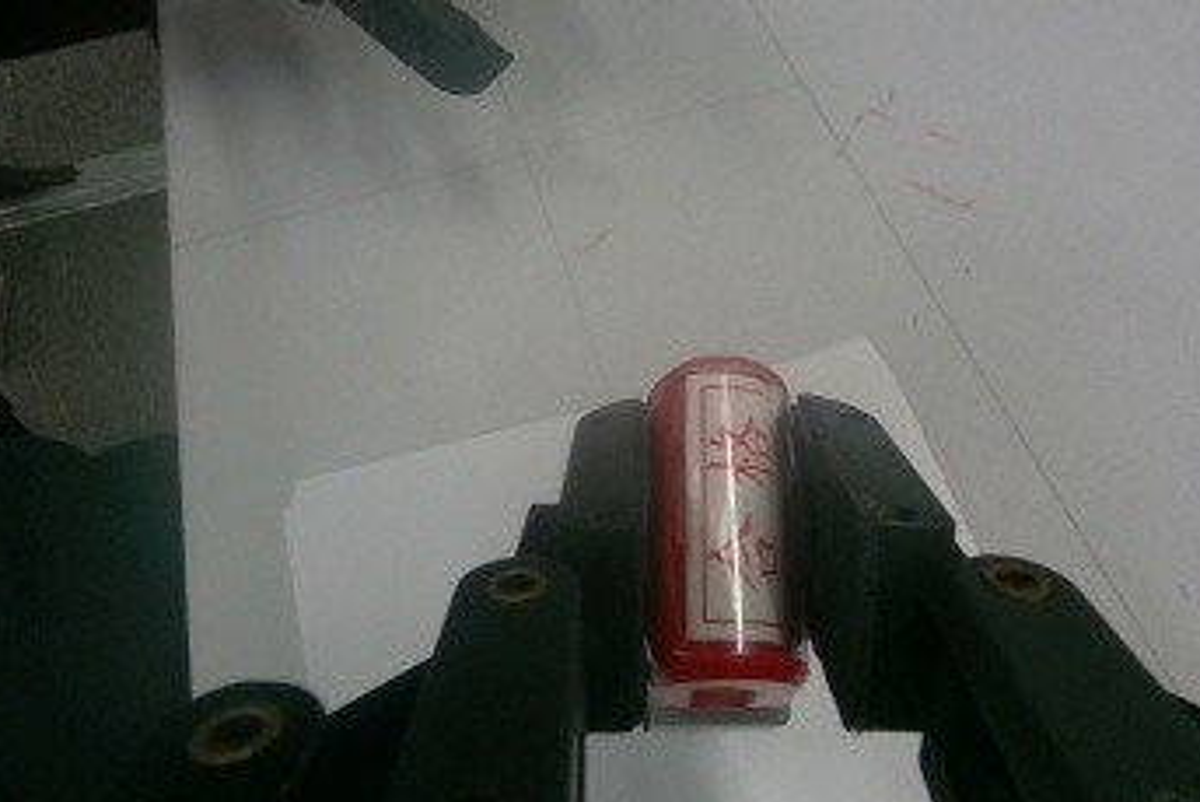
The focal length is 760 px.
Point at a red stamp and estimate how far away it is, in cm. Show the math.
Position in the image: (718, 509)
Edge pixels: (727, 358), (727, 716)
Size in pixels = 716 - 358 = 358 px
Real size ~ 4.6 cm
Distance = focal length * real size / size in pixels = 760 * 4.6 / 358 = 9.8 cm
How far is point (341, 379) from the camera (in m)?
0.197
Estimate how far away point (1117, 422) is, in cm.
18.6
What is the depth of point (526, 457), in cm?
18.4
